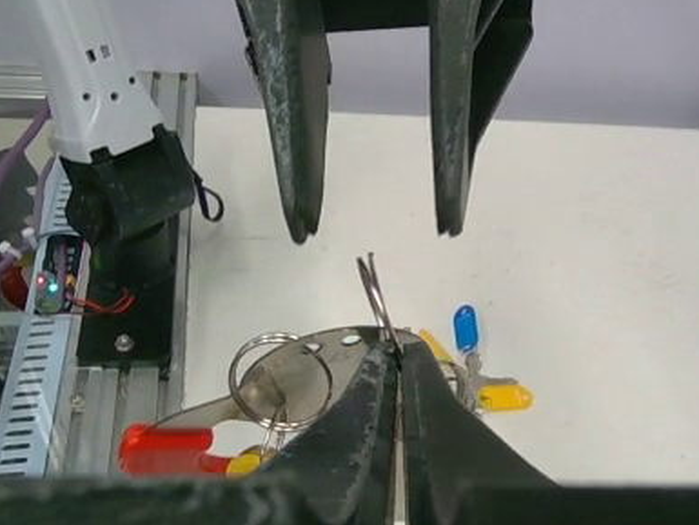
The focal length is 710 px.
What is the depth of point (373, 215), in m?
0.71
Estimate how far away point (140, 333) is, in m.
0.56
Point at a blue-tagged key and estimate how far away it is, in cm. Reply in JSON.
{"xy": [467, 336], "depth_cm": 61.2}
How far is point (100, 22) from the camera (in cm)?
46.0
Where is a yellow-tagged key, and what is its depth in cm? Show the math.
Pixel: (500, 396)
Edges: (479, 399), (532, 396)
Size in the image = √((532 - 479)² + (399 - 396)²) = 53 px
Physical size ≈ 4.5 cm
Distance = focal length × physical size / size in the image = 710 × 4.5 / 53 = 60.3 cm
